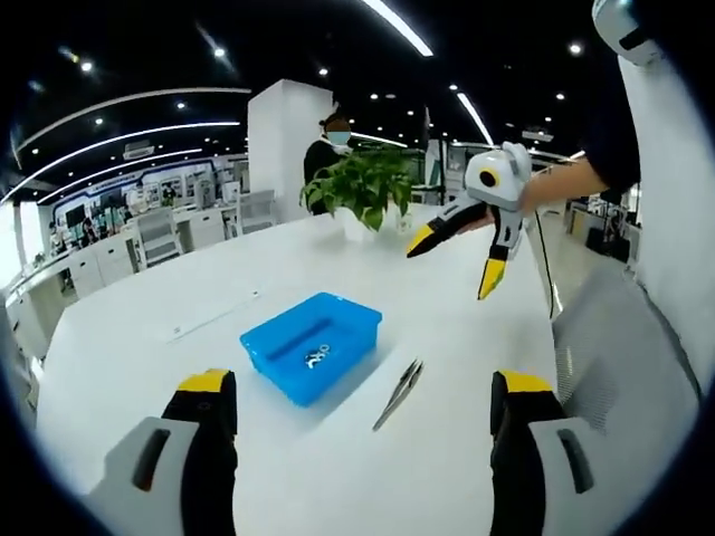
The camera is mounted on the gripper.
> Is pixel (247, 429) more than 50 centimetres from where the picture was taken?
No.
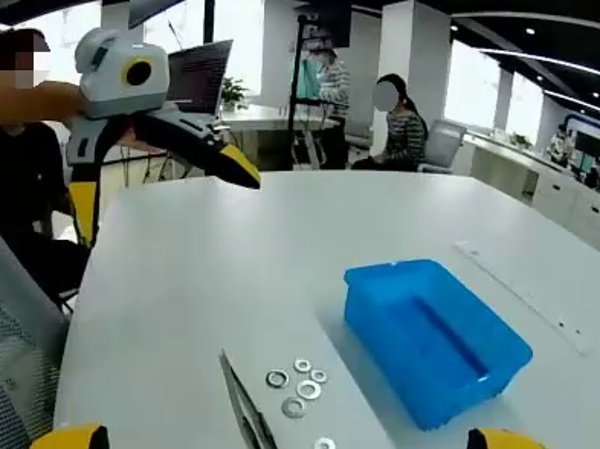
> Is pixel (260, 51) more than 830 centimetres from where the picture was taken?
No.
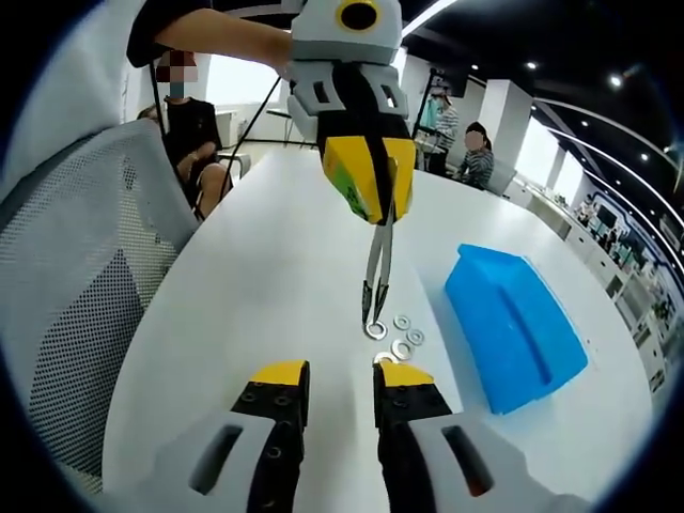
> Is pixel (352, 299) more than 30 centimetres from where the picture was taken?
No.
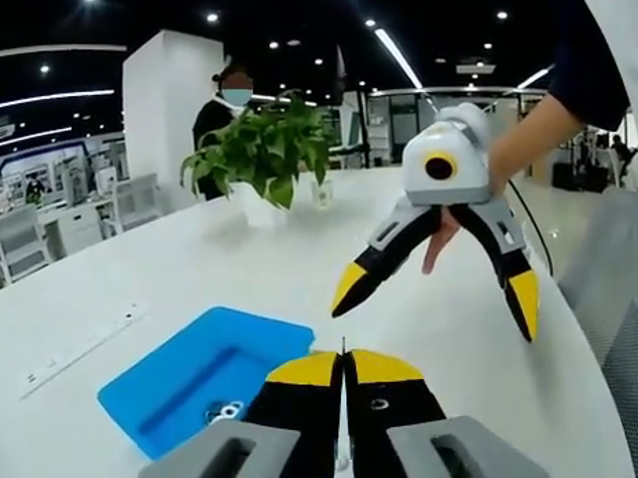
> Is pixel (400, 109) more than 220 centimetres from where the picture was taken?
Yes.
